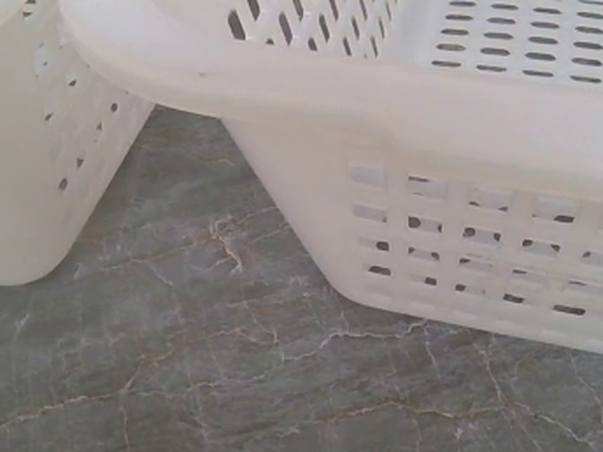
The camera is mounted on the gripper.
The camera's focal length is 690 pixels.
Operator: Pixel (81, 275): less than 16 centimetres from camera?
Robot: No
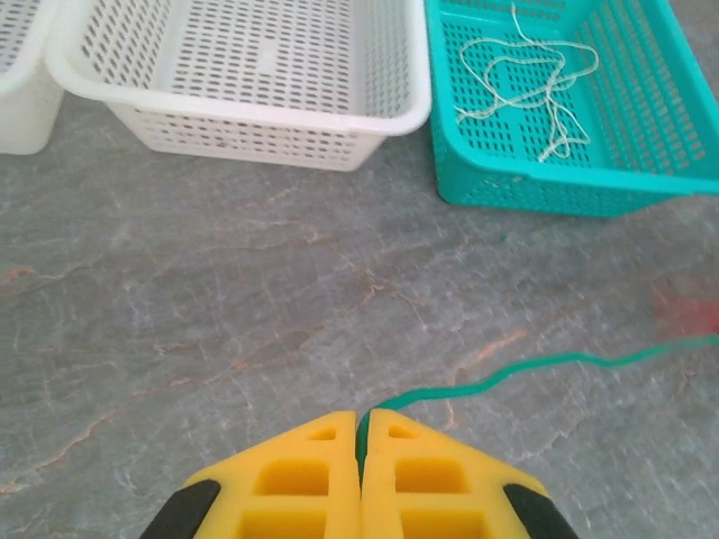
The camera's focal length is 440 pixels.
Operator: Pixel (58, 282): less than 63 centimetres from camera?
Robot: Yes
